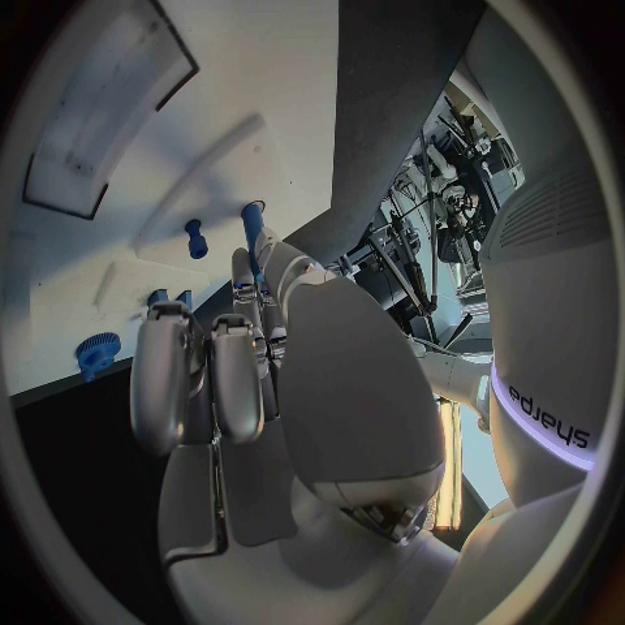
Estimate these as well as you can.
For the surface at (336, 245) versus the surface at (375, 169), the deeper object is the surface at (336, 245).
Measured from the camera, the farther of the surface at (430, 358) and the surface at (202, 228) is the surface at (430, 358).
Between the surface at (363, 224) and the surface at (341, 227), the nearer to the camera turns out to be the surface at (341, 227).
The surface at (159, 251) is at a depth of 102 millimeters.
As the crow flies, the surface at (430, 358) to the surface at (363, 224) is 334 millimeters.
